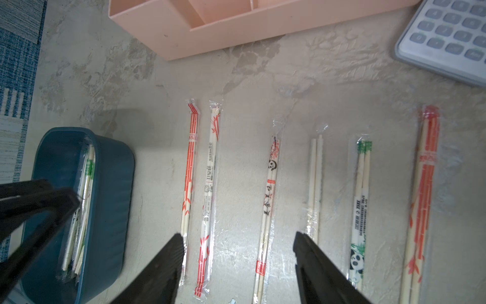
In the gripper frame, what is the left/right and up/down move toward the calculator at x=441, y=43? Right by 18.1 cm; up by 10.0 cm.
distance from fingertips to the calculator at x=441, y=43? Approx. 23.7 cm.
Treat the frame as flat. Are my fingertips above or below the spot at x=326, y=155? Below.
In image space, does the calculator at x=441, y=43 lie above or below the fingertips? Above.
